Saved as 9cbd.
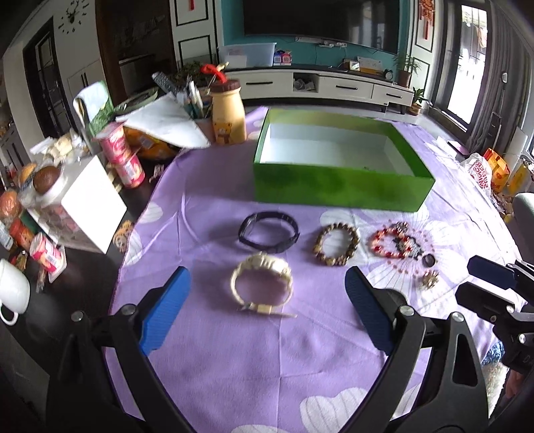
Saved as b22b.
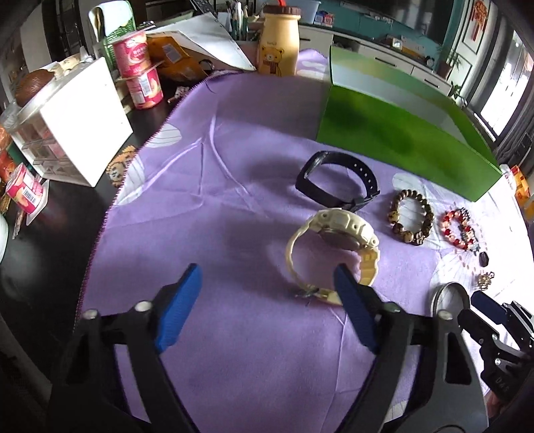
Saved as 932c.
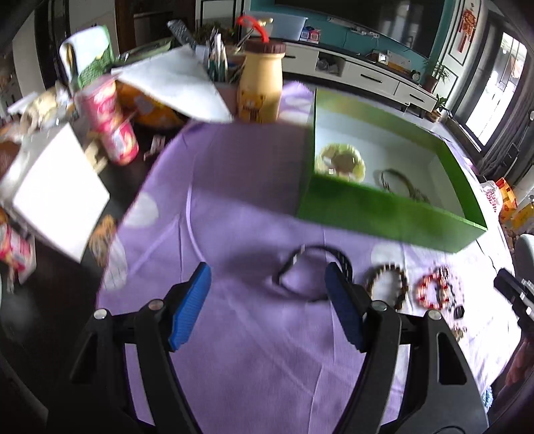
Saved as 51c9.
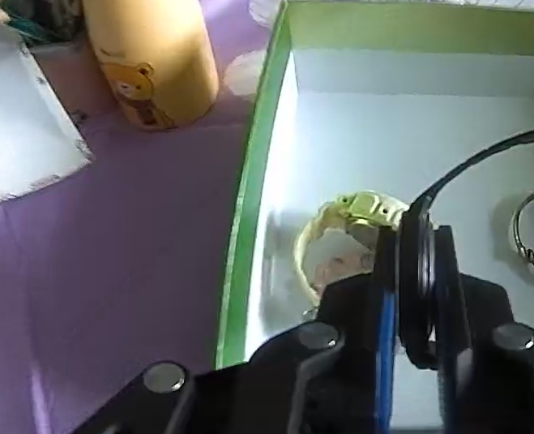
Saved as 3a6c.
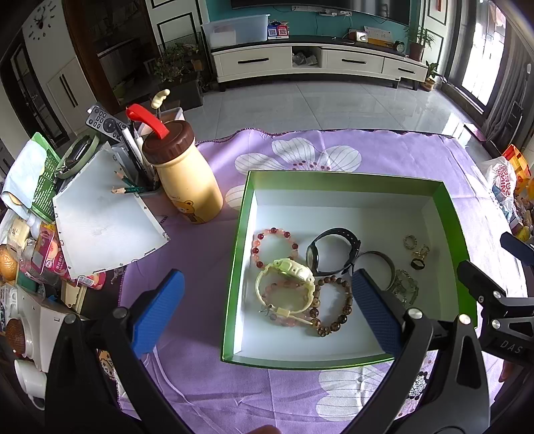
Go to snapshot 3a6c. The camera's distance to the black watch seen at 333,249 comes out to 25.2 cm.
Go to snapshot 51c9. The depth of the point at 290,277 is 24.6 cm.
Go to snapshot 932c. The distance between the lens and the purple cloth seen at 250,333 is 15.0 cm.
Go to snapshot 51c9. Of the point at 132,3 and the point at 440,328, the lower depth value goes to the point at 440,328.
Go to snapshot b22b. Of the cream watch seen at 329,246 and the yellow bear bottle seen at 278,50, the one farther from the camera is the yellow bear bottle.
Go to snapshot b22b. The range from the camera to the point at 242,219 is 15.9 cm.
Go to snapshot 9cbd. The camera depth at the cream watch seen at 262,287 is 21.8 cm.
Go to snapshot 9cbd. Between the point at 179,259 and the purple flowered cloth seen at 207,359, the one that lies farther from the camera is the point at 179,259.
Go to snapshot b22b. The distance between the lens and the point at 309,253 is 14.8 cm.
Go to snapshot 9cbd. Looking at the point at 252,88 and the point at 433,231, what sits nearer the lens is the point at 433,231.
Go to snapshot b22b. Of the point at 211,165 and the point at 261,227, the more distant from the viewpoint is the point at 211,165.
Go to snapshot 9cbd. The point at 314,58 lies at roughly 163.8 cm from the camera.
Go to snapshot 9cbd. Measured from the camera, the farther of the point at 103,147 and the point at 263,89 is the point at 263,89.
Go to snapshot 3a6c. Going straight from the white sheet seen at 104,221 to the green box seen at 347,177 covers 33.4 cm.
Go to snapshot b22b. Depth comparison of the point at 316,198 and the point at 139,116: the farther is the point at 139,116.
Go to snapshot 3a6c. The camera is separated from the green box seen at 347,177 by 23.1 cm.
